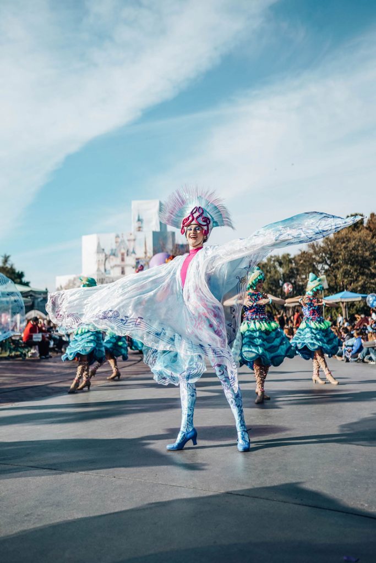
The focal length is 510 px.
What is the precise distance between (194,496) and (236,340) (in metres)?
1.76

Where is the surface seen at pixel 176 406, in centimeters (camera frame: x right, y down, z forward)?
(-16, 173, 704)

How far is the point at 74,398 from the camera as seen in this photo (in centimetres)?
803

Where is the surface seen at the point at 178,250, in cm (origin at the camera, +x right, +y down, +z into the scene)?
(-90, -282, 4606)

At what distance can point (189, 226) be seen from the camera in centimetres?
469

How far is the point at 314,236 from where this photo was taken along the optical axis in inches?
152

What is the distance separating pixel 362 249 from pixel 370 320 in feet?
62.1

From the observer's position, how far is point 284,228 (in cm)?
402

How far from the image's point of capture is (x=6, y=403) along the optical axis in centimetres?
776

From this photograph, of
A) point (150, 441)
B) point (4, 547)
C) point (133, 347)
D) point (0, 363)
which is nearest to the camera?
point (4, 547)

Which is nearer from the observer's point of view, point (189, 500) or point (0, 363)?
point (189, 500)

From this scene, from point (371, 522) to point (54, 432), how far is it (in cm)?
363

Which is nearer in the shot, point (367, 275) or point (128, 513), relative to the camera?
point (128, 513)

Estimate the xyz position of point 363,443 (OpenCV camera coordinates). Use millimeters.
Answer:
(1541, 1428, 4457)

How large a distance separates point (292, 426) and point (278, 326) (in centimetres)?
219

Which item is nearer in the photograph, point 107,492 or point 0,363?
point 107,492

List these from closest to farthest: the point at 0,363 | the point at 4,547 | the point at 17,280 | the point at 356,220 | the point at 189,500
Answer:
1. the point at 4,547
2. the point at 189,500
3. the point at 356,220
4. the point at 0,363
5. the point at 17,280

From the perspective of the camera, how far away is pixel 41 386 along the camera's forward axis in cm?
994

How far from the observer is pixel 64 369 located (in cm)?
1405

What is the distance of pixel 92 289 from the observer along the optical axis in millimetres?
5129

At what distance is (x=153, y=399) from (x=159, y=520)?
5.03 metres

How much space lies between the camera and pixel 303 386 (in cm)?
874

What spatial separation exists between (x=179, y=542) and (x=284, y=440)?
241 cm
